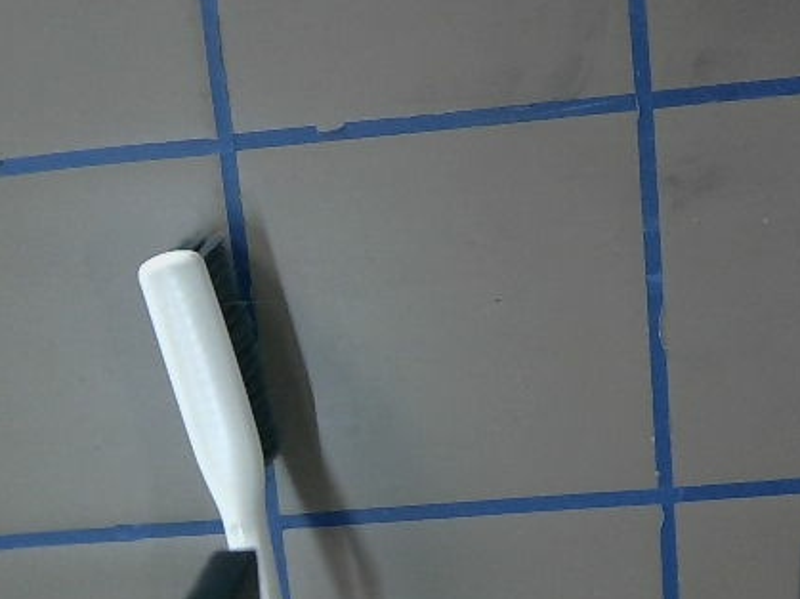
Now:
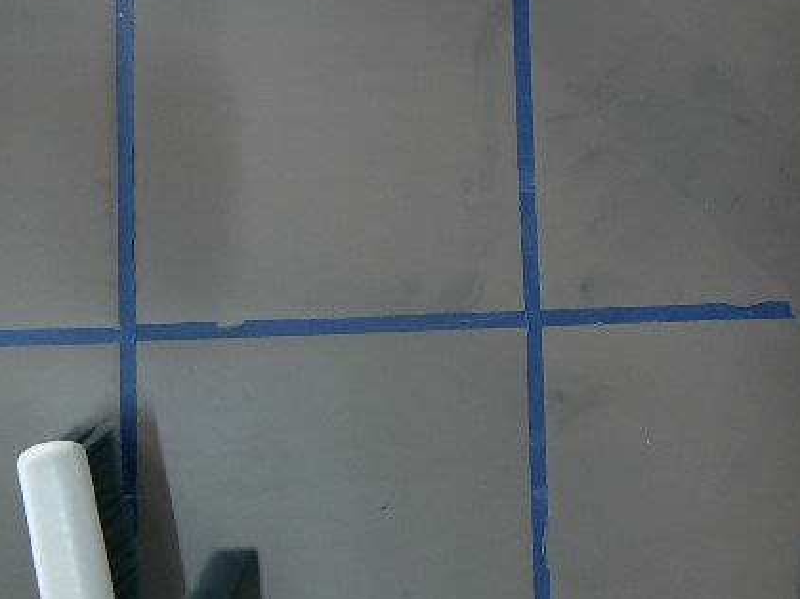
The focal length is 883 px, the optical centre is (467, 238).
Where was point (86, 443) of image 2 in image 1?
[203, 252]
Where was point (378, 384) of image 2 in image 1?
[486, 178]
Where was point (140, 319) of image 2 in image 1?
[237, 127]
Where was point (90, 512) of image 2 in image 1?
[217, 317]
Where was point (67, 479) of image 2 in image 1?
[189, 288]
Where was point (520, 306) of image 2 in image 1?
[629, 88]
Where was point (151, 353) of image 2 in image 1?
[253, 162]
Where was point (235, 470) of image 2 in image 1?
[349, 272]
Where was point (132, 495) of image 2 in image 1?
[249, 302]
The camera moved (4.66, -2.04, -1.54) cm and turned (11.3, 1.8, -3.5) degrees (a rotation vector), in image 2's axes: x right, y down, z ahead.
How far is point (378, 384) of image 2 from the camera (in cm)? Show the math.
In image 1: (486, 178)
Lens distortion: small
Without the rotation = (486, 178) rotated by (-11.3, -1.8, 3.5) degrees = (457, 353)
Parallax in x = 457 - 378 = 79 px
Pixels from centre = 457 - 467 = -10 px
Depth = (focal length * move right - pixels from centre * move ahead) / parallax = (883 * 4.66 - (-10) * (-1.54)) / 79 = (4114.78 - 15.4) / 79 = 4099.38 / 79 = 51.9 cm
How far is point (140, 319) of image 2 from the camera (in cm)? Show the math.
In image 1: (237, 127)
Lens distortion: small
Without the rotation = (237, 127) rotated by (-11.3, -1.8, 3.5) degrees = (211, 287)
Parallax in x = 211 - 140 = 71 px
Pixels from centre = 211 - 467 = -256 px
Depth = (focal length * move right - pixels from centre * move ahead) / parallax = (883 * 4.66 - (-256) * (-1.54)) / 71 = (4114.78 - 394.24) / 71 = 3720.54 / 71 = 52.4 cm
